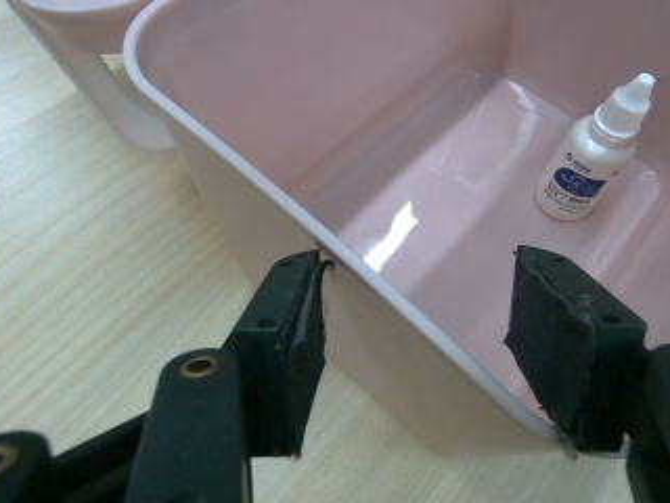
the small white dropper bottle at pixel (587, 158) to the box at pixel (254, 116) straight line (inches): 6
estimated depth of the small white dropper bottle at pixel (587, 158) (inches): 8
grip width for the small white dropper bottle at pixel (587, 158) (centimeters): 3
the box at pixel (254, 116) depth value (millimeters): 193
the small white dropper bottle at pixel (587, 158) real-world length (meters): 0.08
